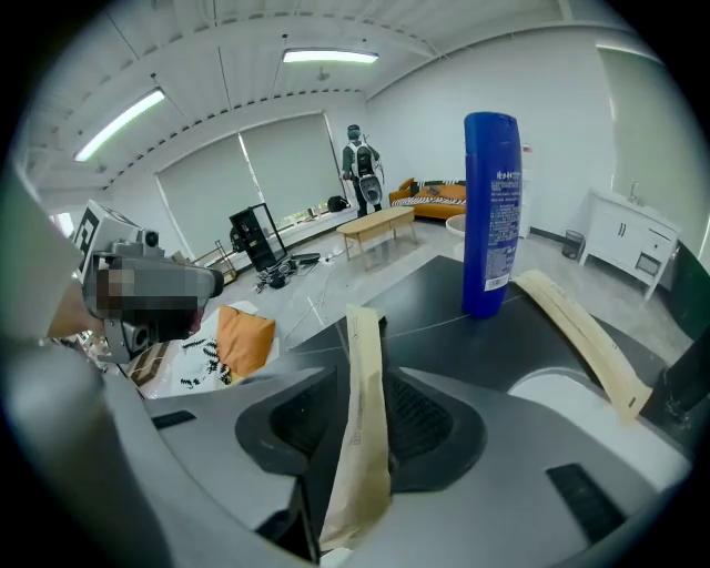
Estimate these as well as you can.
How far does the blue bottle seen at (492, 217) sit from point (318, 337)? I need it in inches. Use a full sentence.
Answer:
The distance separating point (318, 337) and the blue bottle seen at (492, 217) is roughly 9.9 inches.
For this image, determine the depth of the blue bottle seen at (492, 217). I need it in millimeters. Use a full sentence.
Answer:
The blue bottle seen at (492, 217) has a depth from the camera of 121 millimeters.
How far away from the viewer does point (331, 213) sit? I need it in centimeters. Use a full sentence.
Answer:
The depth of point (331, 213) is 364.2 centimeters.
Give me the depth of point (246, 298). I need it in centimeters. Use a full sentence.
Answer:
The estimated depth of point (246, 298) from the camera is 211.1 centimeters.
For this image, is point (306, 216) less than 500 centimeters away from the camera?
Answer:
yes
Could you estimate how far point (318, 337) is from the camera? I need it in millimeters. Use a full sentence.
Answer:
Point (318, 337) has a depth from the camera of 234 millimeters.
